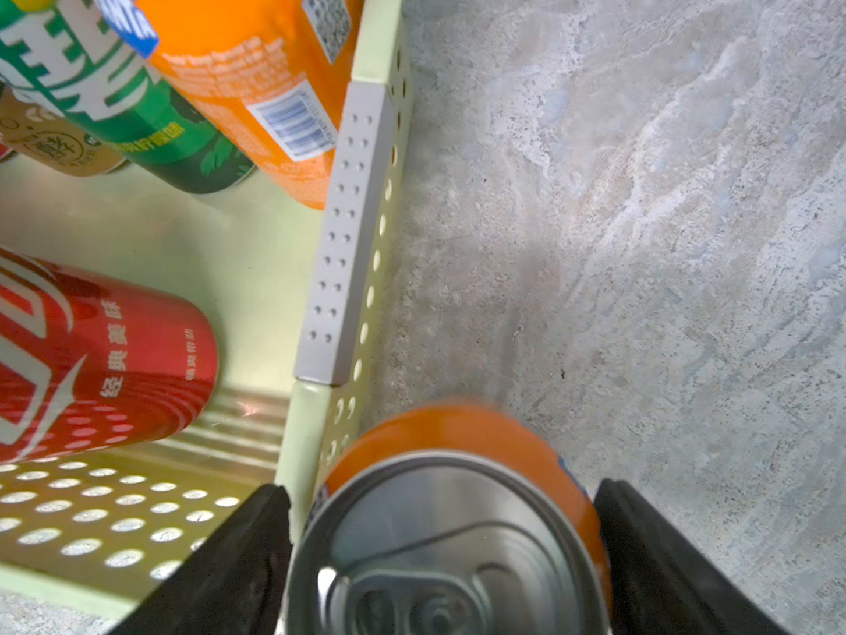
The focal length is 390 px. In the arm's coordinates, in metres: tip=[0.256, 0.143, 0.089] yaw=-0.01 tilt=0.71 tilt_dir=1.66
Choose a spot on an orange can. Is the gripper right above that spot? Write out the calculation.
Orange can: pixel (448, 574)
Where the gripper would land: (437, 562)
Error right in the image ≈ 0.005 m
Error up in the image ≈ 0.006 m (measured parallel to the ground, though from here the point appears below the landing spot)
Image right, in the arm's axes = (cos(yaw), sin(yaw)) = (cos(-0.01), sin(-0.01)) = (1.000, -0.010)
Image up, in the arm's axes = (-sin(yaw), cos(yaw)) = (0.010, 1.000)
Move = error right · image right + error up · image up = 0.005 · (1.000, -0.010) + 0.006 · (0.010, 1.000) = (0.005, 0.006) m
Target = tip + move = (0.256, 0.143) + (0.005, 0.006) = (0.261, 0.149) m
Length of the move = √(0.005² + 0.006²) = 0.008 m
Lined up (within 0.02 m)? 0.008 < 0.02, so yes
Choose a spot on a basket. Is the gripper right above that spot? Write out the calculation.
Basket: pixel (346, 236)
Where the gripper would land: (437, 562)
Error right in the image ≈ -0.027 m
Error up in the image ≈ 0.082 m
Image right, in the arm's axes = (cos(yaw), sin(yaw)) = (cos(-0.01), sin(-0.01)) = (1.000, -0.010)
Image up, in the arm's axes = (-sin(yaw), cos(yaw)) = (0.010, 1.000)
Move = error right · image right + error up · image up = -0.027 · (1.000, -0.010) + 0.082 · (0.010, 1.000) = (-0.026, 0.082) m
Target = tip + move = (0.256, 0.143) + (-0.026, 0.082) = (0.230, 0.225) m
Length of the move = √((-0.026)² + 0.082²) = 0.086 m
Lined up (within 0.02 m)? 0.086 ≥ 0.02, so no
